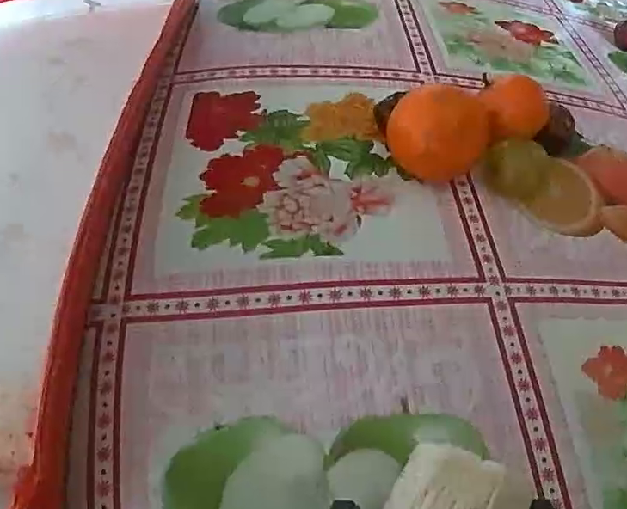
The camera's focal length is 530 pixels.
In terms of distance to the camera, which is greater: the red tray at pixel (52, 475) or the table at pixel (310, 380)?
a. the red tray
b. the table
b.
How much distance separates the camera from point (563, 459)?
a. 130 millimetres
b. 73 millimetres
a.
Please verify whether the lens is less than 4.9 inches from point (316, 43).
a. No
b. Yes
a.
